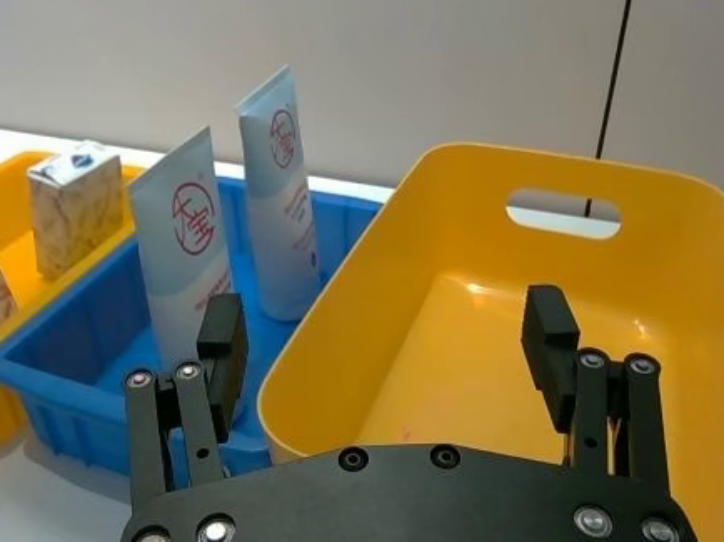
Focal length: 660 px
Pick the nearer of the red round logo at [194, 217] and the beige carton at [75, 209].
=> red round logo
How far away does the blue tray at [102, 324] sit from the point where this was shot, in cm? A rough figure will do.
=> 42
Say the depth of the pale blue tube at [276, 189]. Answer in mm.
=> 407
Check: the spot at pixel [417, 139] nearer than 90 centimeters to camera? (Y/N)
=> Y
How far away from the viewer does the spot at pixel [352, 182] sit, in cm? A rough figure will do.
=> 66
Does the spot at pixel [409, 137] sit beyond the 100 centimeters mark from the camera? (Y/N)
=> N
